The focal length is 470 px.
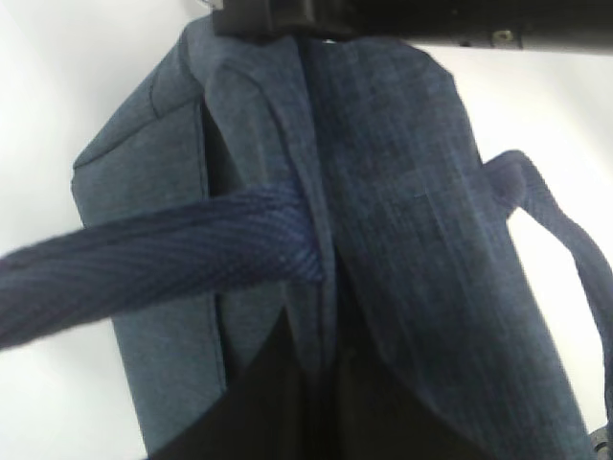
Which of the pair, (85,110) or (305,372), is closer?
(305,372)

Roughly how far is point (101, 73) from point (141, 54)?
0.91 inches

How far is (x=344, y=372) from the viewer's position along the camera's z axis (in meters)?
0.086

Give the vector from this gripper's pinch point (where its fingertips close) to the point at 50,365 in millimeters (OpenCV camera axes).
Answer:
(-128, 42, 113)

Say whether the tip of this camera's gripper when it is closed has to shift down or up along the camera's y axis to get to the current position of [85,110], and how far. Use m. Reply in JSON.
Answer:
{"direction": "up", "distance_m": 0.085}

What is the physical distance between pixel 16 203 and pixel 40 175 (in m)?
0.017

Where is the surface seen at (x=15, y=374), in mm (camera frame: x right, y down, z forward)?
(-140, 77, 228)

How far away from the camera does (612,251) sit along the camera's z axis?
371mm

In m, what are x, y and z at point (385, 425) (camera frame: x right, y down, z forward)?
(0.011, 0.031, 0.069)

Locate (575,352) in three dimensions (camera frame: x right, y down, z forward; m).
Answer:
(0.202, 0.103, 0.358)

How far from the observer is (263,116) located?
98 millimetres

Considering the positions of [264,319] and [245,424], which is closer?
[245,424]

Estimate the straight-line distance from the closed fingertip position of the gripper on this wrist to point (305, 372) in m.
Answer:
0.032

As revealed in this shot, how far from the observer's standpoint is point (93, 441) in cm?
23.9

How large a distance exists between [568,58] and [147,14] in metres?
0.303

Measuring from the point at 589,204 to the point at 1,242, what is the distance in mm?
389

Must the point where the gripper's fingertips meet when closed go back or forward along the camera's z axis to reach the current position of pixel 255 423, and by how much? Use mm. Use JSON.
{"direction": "back", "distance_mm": 51}

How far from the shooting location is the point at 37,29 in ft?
0.771

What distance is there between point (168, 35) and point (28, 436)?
214 millimetres

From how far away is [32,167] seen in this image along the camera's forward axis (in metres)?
0.233

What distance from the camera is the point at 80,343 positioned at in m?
0.238

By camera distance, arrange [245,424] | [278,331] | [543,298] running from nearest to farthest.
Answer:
[245,424] → [278,331] → [543,298]

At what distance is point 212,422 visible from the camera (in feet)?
0.230

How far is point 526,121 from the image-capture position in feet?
1.131

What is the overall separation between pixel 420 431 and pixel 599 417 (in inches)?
15.16

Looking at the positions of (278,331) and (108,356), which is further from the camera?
(108,356)

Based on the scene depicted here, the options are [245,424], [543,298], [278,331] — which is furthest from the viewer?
[543,298]
